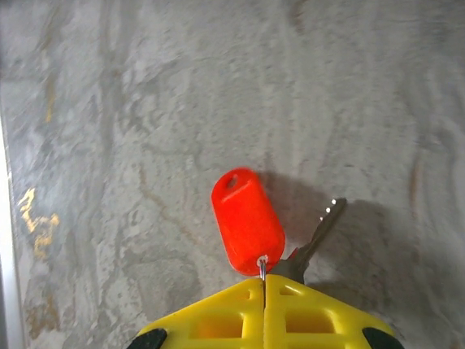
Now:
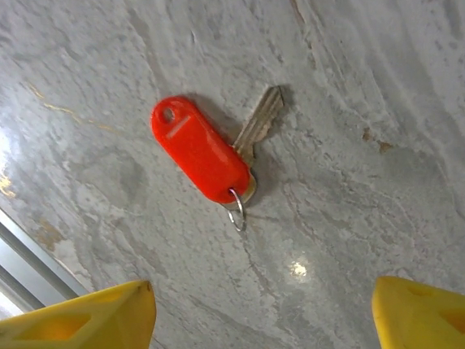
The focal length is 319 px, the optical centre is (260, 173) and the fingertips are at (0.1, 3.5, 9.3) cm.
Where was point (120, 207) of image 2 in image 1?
[149, 319]
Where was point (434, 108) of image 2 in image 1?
out of view
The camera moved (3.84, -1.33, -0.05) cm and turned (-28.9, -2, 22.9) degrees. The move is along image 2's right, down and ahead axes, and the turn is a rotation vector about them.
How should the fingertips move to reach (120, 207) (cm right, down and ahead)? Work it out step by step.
Same point in image 1: (149, 319)
Lens distortion: small
Corrected for the turn = (149, 319) rotated by (28.9, 2, -22.9) degrees = (201, 177)
Shift in x = 201 - 120 = 81 px
Pixels from centre = 201 - 260 = -59 px
Depth = (focal length * move right - pixels from centre * move ahead) / shift = (319 * 3.84 - (-59) * (-0.05)) / 81 = (1224.96 - 2.95) / 81 = 1222.01 / 81 = 15.1 cm
Right of the camera = (x - centre x) * depth / focal length = (120 - 260) * 15.1 / 319 = -6.6 cm
Down from the camera = (y - centre y) * depth / focal length = (207 - 173) * 15.1 / 319 = 1.6 cm
From the fingertips = (right, down, depth) - fingertips = (-6.6, 1.6, 15.1) - (0.1, 3.5, 9.3) = (-6.7, -1.9, 5.8) cm
Would the fingertips close on that exact spot? no
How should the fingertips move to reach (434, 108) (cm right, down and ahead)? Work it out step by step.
Same point in image 1: out of view, so can't triangulate
Depth by eye ≈ 10.3 cm
Right of the camera = (x - centre x) * depth / focal length = (434 - 260) * 10.3 / 319 = 5.6 cm
Down from the camera = (y - centre y) * depth / focal length = (108 - 173) * 10.3 / 319 = -2.1 cm
From the fingertips = (right, down, depth) - fingertips = (5.6, -2.1, 10.3) - (0.1, 3.5, 9.3) = (5.5, -5.6, 1.0) cm
Would the fingertips close on that exact spot? no
